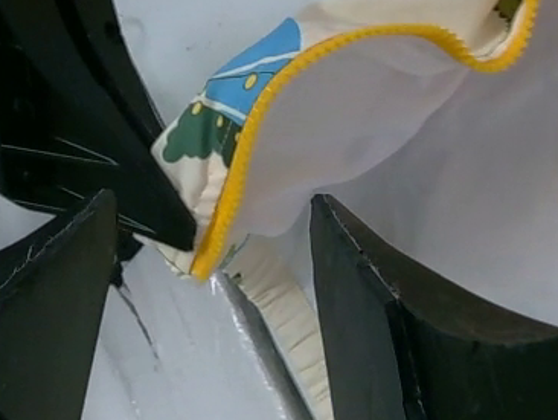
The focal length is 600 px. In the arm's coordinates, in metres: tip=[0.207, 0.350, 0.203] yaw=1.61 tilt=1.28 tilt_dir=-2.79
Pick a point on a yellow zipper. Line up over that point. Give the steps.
Yellow zipper: at (237, 190)
Going straight down, the gripper lands at: (512, 244)
Gap right in the image ~ -0.023 m
Gap up in the image ~ 0.010 m
Image right, in the arm's axes = (cos(yaw), sin(yaw)) = (cos(1.61), sin(1.61)) = (-0.039, 0.999)
Image up, in the arm's axes = (-sin(yaw), cos(yaw)) = (-0.999, -0.039)
Move = gap right * image right + gap up * image up = -0.023 * (-0.039, 0.999) + 0.010 * (-0.999, -0.039) = (-0.009, -0.023) m
New position = tip + move = (0.207, 0.350) + (-0.009, -0.023) = (0.198, 0.327) m
Distance to move = sqrt((-0.009)**2 + (-0.023)**2) = 0.025 m
Lined up before the move (within 0.02 m)? 0.025 >= 0.02, so no
